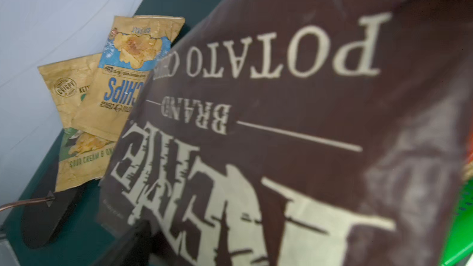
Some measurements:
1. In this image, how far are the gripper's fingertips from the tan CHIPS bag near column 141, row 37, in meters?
about 0.444 m
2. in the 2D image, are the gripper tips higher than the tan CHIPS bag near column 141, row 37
no
